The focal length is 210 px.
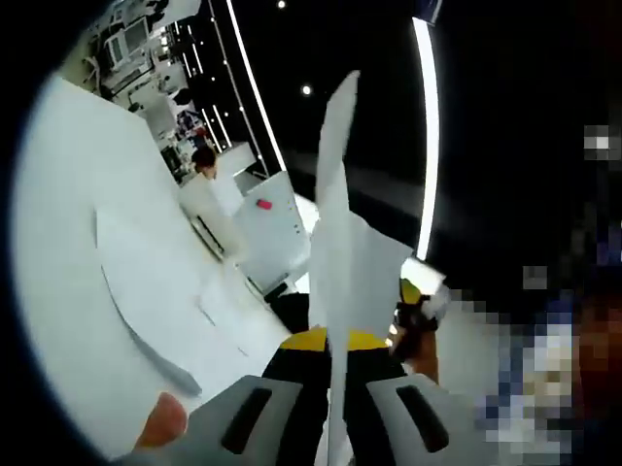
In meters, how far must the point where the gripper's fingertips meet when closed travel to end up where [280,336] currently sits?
0.81

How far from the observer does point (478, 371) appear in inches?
54.94

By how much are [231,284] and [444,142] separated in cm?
222.0

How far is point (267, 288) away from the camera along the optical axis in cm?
166.2

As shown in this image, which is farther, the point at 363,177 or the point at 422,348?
the point at 363,177

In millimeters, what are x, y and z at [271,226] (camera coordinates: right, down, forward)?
(-402, -55, 1404)

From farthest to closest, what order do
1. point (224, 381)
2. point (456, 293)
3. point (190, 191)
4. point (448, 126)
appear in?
point (456, 293) → point (448, 126) → point (190, 191) → point (224, 381)

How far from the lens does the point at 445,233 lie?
2435 millimetres

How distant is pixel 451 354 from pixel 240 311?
2302 mm

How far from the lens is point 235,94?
3.93 meters

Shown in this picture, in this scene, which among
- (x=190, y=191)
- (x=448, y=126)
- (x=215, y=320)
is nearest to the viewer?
(x=215, y=320)

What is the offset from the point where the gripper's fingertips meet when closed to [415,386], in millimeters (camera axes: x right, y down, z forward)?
(32, 1, -74)

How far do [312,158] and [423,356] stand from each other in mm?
3717

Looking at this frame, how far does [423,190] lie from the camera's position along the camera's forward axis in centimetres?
238.6

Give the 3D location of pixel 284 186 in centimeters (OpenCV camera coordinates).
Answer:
(-29.6, -31.6, 131.7)

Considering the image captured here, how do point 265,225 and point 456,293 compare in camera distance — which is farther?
point 456,293

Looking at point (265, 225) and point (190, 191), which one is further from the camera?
point (265, 225)

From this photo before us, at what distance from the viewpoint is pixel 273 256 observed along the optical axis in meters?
1.55

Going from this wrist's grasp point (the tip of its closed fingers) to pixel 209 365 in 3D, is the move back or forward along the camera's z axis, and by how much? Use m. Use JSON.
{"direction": "forward", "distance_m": 0.046}

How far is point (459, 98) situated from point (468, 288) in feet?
7.79

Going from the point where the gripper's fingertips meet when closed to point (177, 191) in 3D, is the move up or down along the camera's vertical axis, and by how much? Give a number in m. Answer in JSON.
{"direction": "up", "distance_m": 0.240}

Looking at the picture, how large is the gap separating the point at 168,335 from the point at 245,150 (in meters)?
5.83

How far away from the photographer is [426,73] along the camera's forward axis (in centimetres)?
111.5

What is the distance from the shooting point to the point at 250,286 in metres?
1.21

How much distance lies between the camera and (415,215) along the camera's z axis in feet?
8.93

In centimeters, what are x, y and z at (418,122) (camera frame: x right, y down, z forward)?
(97.7, -122.0, 184.7)

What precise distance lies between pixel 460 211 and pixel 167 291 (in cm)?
262.1
